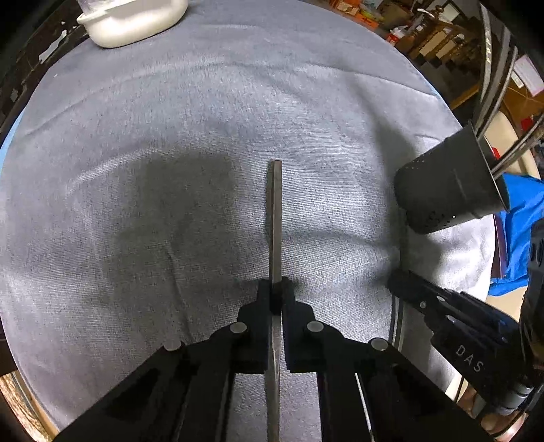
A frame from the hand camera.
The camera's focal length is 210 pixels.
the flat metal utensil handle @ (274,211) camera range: 5 in.
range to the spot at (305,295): 5 in.
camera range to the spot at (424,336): 6 in.
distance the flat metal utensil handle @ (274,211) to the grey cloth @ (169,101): 5 in.
